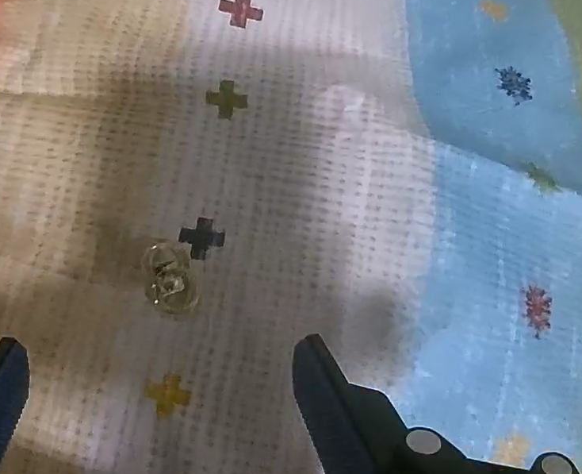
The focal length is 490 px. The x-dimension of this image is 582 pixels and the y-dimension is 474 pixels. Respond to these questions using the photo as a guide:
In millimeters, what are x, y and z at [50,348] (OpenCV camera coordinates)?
(-79, 38, 146)

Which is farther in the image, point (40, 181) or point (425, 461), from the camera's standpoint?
point (40, 181)

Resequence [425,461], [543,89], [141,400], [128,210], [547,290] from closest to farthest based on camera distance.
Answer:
[425,461] < [141,400] < [128,210] < [547,290] < [543,89]

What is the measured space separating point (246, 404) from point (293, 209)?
71mm

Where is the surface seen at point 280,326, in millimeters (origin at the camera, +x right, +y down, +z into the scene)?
(-3, 30, 164)

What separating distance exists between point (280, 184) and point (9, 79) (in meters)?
0.124

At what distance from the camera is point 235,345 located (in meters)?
0.159

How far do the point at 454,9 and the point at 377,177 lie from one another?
5.18 inches

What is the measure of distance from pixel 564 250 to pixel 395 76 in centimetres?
11.0

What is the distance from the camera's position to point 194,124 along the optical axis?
7.17 inches

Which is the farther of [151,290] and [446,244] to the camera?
[446,244]

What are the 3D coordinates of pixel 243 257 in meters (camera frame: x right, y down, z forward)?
(-0.017, 0.007, 0.170)

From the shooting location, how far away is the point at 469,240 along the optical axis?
0.183 metres

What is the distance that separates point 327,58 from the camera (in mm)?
205

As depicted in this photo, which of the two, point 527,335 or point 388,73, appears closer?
point 527,335

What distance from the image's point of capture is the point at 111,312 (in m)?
0.155

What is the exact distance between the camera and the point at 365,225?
179mm

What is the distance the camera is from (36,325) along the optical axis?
14.8cm

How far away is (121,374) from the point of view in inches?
5.88

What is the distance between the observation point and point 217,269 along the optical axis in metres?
0.167

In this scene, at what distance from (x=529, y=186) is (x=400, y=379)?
10.3 cm

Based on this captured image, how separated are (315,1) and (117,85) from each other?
10.6 cm

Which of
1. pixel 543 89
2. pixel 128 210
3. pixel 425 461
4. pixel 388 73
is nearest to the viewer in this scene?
pixel 425 461
